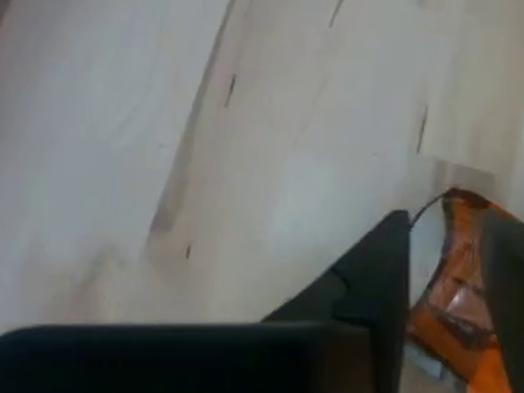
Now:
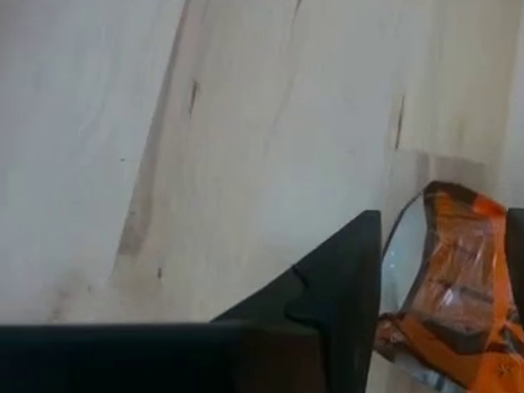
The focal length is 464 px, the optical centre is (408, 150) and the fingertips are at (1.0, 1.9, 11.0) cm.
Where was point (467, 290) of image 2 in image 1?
[478, 290]
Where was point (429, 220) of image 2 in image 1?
[446, 223]
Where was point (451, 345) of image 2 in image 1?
[460, 340]
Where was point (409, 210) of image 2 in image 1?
[426, 212]
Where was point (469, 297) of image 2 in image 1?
[478, 297]
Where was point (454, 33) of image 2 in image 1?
[477, 50]
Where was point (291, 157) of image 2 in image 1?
[318, 154]
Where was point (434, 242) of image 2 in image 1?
[451, 243]
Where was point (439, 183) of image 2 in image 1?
[457, 190]
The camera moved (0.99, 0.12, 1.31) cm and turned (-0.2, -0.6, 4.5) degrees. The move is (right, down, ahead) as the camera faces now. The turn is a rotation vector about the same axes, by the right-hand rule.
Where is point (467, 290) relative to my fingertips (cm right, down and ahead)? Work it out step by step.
Match in image 1: (478, 290)
Lens distortion: small
With the camera's turn undone = (478, 290) rotated by (0.2, 0.6, -4.5) degrees = (494, 282)
Parallax in x = 494 - 467 = 27 px
Pixels from centre = 494 - 408 = 86 px
Depth = (focal length * move right - pixels from centre * move ahead) / parallax = (464 * 0.99 - 86 * 1.31) / 27 = (459.36 - 112.66) / 27 = 346.7 / 27 = 12.8 cm
Right of the camera = (x - centre x) * depth / focal length = (467 - 408) * 12.8 / 464 = 1.6 cm
Down from the camera = (y - centre y) * depth / focal length = (290 - 150) * 12.8 / 464 = 3.9 cm
From the fingertips = (right, down, depth) - fingertips = (1.6, 3.9, 12.8) - (1.0, 1.9, 11.0) = (0.6, 2.0, 1.8) cm
Would the fingertips close on that exact spot? no
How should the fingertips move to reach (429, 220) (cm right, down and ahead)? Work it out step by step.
Match in image 1: (446, 223)
Lens distortion: small
With the camera's turn undone = (446, 223) rotated by (0.2, 0.6, -4.5) degrees = (456, 218)
Parallax in x = 456 - 429 = 27 px
Pixels from centre = 456 - 408 = 48 px
Depth = (focal length * move right - pixels from centre * move ahead) / parallax = (464 * 0.99 - 48 * 1.31) / 27 = (459.36 - 62.88) / 27 = 396.48 / 27 = 14.7 cm
Right of the camera = (x - centre x) * depth / focal length = (429 - 408) * 14.7 / 464 = 0.7 cm
Down from the camera = (y - centre y) * depth / focal length = (220 - 150) * 14.7 / 464 = 2.2 cm
From the fingertips = (right, down, depth) - fingertips = (0.7, 2.2, 14.7) - (1.0, 1.9, 11.0) = (-0.3, 0.3, 3.7) cm
Would the fingertips close on that exact spot? no
